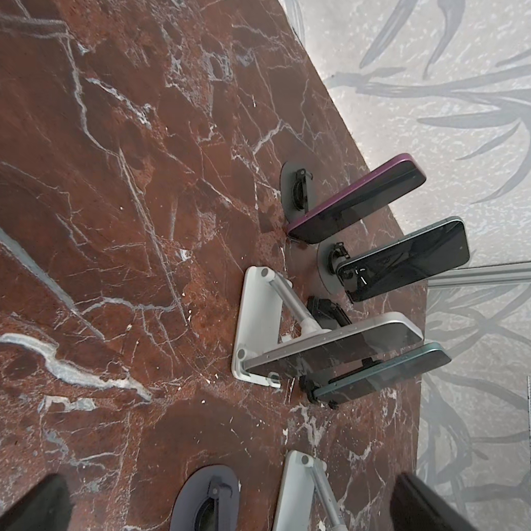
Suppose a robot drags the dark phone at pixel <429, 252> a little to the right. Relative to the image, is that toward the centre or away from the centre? away from the centre
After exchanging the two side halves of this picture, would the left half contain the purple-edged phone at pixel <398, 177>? yes
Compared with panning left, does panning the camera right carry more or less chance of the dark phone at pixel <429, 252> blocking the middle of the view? more
